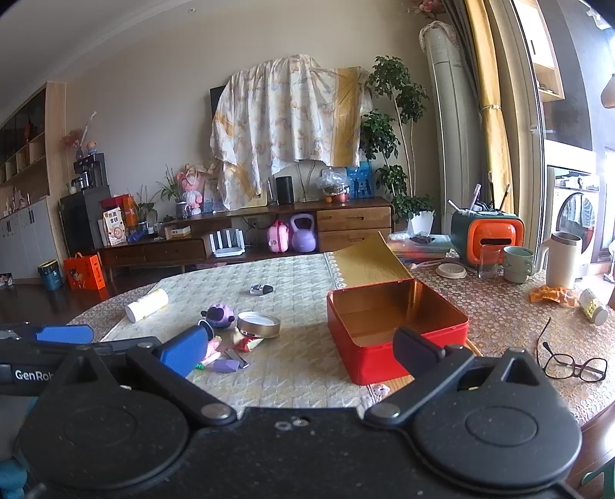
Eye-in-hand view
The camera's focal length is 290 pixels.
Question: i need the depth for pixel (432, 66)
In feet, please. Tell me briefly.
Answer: About 4.9 feet.

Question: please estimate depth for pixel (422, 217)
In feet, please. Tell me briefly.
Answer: About 6.0 feet.

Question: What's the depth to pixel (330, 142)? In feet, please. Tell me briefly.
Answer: 6.4 feet from the camera.

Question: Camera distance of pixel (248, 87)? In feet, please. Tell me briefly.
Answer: The camera is 6.1 feet from pixel (248, 87).

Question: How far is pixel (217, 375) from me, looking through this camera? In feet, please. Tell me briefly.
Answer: The depth is 1.3 feet.

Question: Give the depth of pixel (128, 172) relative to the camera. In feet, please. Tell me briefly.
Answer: I'd say 7.3 feet.

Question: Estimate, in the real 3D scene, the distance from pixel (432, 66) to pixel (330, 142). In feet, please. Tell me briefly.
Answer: It comes to 3.2 feet.

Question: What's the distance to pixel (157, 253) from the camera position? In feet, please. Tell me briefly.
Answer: About 6.9 feet.

